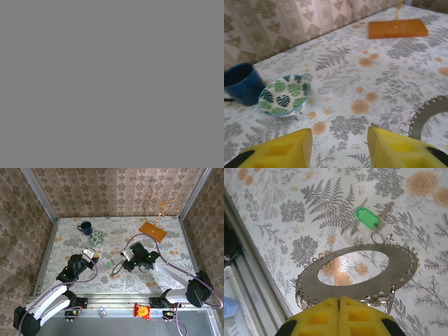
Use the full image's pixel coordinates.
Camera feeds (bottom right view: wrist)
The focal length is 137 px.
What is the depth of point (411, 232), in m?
0.20
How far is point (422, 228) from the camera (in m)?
0.20
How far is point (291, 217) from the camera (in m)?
0.29
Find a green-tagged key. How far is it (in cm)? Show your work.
Pixel: (368, 218)
Edges: (357, 209), (378, 226)
Size in the image = sqrt((378 - 357)**2 + (226 - 209)**2) = 27 px
Actual size ~ 4.5 cm
Distance = focal length * actual size / size in the image = 137 * 4.5 / 27 = 22.8 cm
